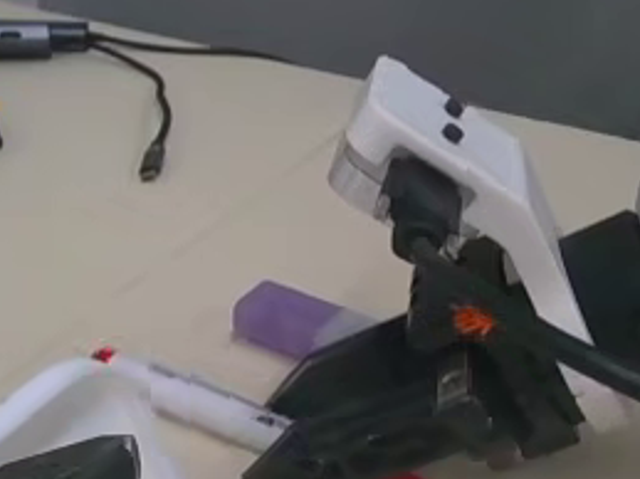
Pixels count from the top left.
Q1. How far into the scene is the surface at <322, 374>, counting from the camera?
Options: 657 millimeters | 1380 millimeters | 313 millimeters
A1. 313 millimeters

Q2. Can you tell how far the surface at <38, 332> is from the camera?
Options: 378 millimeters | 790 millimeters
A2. 378 millimeters

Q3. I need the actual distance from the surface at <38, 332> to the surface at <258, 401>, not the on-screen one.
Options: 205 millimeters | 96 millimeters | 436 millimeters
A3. 96 millimeters

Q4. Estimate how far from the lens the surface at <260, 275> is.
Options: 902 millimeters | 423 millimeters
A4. 423 millimeters

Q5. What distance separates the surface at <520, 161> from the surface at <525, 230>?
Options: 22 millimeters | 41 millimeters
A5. 22 millimeters

